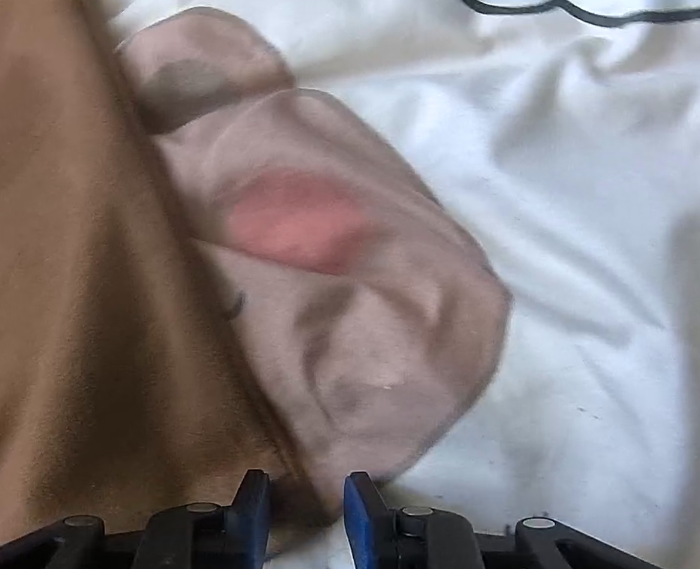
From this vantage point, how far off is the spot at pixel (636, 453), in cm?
Approximately 12.9cm.

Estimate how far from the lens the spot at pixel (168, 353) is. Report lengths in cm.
About 15.4cm.

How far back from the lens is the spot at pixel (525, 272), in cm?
Somewhere near 14.1cm.

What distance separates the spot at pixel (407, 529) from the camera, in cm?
It's 9.3cm away.

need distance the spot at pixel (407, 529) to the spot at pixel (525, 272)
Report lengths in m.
My estimate is 0.076m.

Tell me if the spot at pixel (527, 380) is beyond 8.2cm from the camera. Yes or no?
yes

